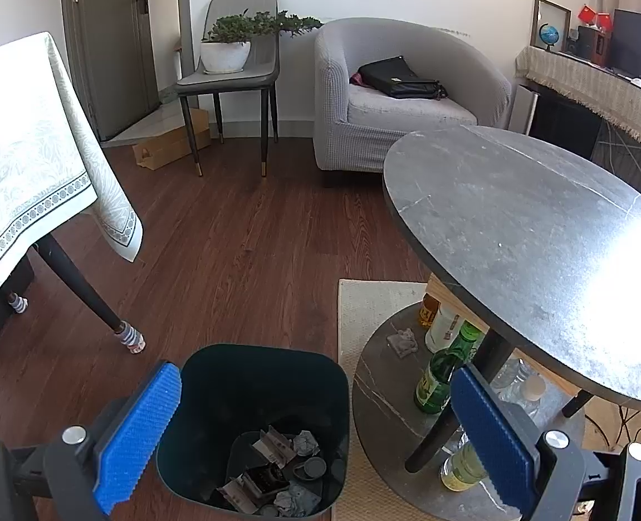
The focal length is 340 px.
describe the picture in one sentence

A living room with a wood floor, seen from above a bin of rubbish between two gripper fingers, with a round marble-look table holding bottles on its lower shelf, an armchair and a plant on a chair behind.

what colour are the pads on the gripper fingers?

The gripper pads are blue.

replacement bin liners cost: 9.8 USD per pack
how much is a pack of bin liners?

9.8 USD per pack

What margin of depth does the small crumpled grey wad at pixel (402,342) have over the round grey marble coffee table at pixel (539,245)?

388 mm

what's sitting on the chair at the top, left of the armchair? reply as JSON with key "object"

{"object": "potted plant"}

